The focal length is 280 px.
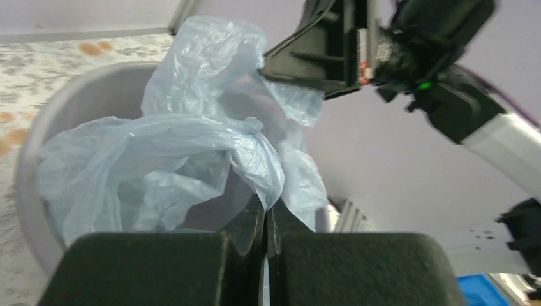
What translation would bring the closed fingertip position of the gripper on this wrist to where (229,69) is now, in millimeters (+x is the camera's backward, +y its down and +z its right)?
(-39, -78, -27)

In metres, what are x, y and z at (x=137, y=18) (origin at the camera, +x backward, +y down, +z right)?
(-0.685, -0.348, -0.339)

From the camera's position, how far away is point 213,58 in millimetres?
182

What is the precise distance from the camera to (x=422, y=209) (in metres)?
0.757

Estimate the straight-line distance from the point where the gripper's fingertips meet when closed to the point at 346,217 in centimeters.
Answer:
67.5

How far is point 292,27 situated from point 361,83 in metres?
0.532

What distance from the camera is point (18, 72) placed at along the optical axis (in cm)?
44.8

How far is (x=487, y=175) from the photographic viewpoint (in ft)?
2.149

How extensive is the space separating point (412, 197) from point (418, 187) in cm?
3.8

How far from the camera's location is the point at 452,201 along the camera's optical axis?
2.340 feet

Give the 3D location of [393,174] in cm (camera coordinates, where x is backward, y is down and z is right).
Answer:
(-75.0, 5.1, 33.3)

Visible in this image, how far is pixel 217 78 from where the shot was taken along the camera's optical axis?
182 millimetres

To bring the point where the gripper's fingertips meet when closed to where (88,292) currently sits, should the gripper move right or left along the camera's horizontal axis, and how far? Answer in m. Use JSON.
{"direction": "left", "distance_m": 0.018}

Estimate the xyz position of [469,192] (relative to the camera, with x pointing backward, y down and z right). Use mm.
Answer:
(-687, 94, 502)

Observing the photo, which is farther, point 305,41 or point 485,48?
point 485,48

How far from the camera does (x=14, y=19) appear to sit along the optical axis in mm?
475

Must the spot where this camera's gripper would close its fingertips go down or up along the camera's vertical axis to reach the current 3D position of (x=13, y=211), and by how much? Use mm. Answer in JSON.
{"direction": "down", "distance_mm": 52}

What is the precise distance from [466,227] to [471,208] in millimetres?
62

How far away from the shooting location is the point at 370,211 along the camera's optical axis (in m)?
0.827

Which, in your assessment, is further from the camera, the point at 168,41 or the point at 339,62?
the point at 168,41

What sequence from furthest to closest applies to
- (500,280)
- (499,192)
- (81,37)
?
(500,280)
(499,192)
(81,37)

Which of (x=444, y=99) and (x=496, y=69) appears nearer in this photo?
(x=444, y=99)

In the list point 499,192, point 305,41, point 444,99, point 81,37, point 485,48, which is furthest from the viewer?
point 499,192

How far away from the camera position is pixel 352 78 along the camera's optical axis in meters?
0.234

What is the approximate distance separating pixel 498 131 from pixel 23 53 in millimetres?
715

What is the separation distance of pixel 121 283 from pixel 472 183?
82.8 centimetres

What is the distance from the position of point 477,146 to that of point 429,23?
15.0 centimetres
